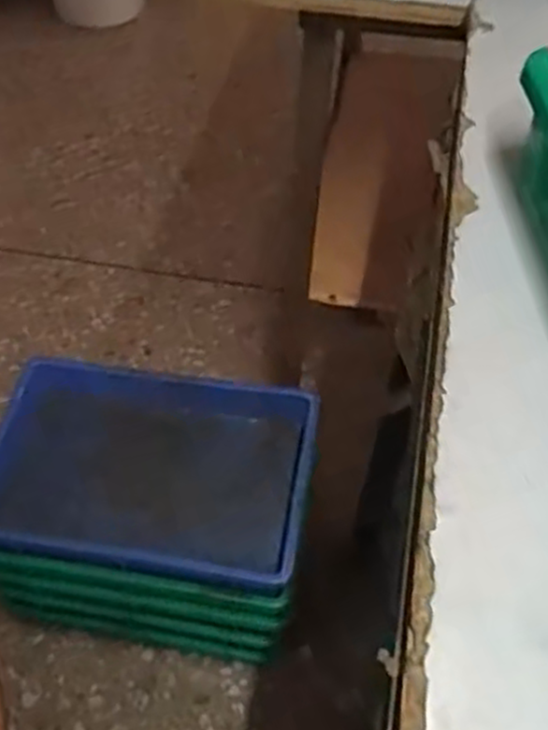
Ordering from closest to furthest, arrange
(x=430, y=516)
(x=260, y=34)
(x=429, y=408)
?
(x=430, y=516), (x=429, y=408), (x=260, y=34)

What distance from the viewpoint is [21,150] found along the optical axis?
170.4 centimetres

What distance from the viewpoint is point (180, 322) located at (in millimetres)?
1343

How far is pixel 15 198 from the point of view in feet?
5.342

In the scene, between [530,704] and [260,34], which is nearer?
[530,704]

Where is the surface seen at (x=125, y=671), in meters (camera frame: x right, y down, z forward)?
(-0.195, 0.401, 0.936)

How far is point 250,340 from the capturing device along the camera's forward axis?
4.300 ft

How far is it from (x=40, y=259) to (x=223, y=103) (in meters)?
0.643

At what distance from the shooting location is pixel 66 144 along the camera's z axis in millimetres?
1707

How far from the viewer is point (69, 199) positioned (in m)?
1.599

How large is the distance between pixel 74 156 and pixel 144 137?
16.3 centimetres

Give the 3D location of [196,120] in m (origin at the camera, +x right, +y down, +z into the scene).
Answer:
(-0.177, -0.536, 1.680)

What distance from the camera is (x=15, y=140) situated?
1732 mm

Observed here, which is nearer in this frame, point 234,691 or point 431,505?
point 431,505

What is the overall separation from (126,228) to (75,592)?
34.58 inches

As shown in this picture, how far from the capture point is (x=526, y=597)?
27.5 cm

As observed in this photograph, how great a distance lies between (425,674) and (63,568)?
64.4 centimetres

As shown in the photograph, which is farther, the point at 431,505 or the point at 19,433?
the point at 19,433

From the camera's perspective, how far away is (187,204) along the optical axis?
5.224 ft

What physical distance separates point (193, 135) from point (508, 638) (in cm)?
156.4

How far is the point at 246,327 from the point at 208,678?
606 mm

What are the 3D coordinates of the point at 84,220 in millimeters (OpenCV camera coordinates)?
(-399, -297, 1554)

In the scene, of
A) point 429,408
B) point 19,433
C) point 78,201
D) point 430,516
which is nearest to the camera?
point 430,516
